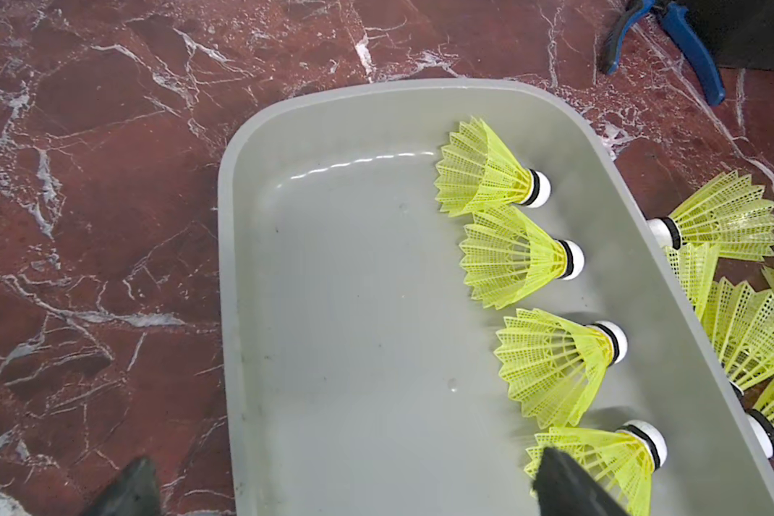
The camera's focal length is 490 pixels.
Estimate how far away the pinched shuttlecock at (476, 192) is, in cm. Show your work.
Real size: about 5.5 cm
Edges: (455, 216), (511, 153)
Apparent size = sqrt((511 - 455)^2 + (216 - 153)^2) = 84 px
Distance from the camera = focal length * real size / apparent size = 490 * 5.5 / 84 = 32.1 cm
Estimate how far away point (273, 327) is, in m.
0.303
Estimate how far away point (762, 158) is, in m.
0.432
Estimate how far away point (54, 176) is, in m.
0.338
